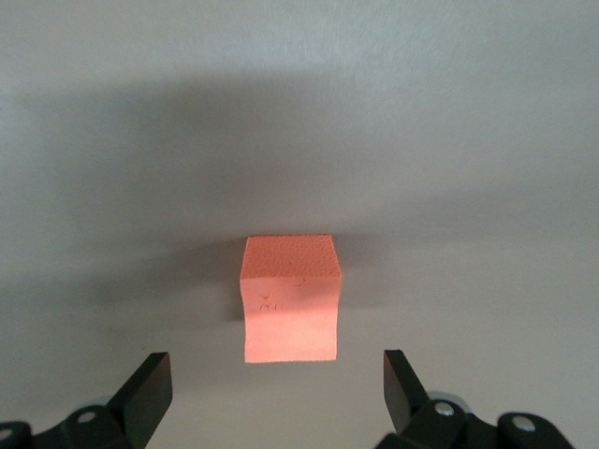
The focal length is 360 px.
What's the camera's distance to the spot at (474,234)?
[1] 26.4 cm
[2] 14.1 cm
[1]
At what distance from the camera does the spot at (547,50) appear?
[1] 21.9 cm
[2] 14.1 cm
[1]
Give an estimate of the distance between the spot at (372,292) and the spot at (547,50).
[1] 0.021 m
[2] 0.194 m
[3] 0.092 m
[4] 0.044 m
[2]
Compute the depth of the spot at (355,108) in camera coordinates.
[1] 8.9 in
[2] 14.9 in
[1]
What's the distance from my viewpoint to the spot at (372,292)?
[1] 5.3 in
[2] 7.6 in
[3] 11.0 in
[3]
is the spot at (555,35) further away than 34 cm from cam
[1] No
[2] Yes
[1]
